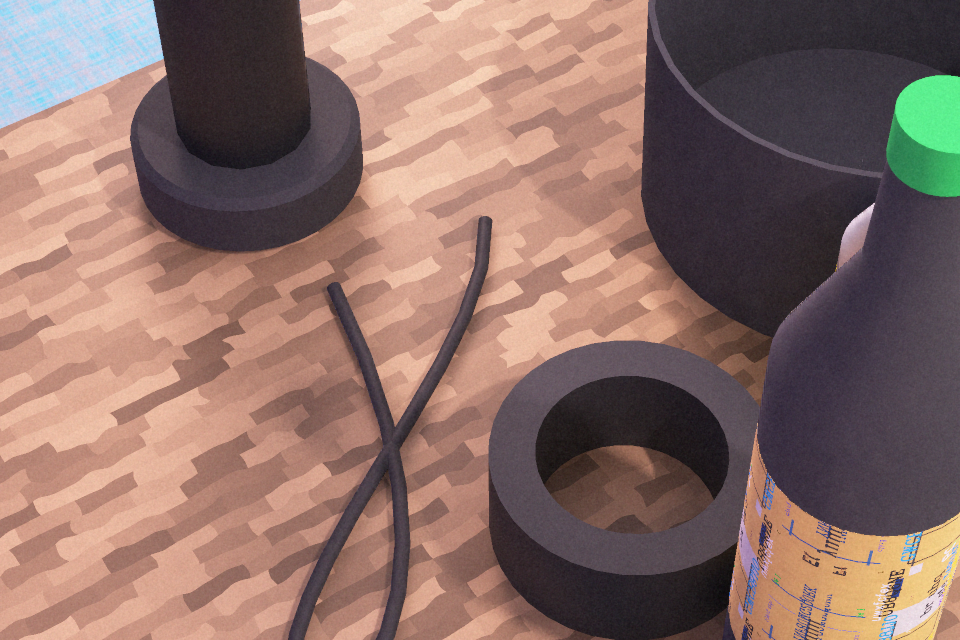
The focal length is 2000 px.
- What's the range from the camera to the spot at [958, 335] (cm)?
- Approximately 59.1 centimetres
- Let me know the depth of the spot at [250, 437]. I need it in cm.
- Approximately 84.8 centimetres
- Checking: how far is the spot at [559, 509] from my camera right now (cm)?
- Approximately 76.6 centimetres
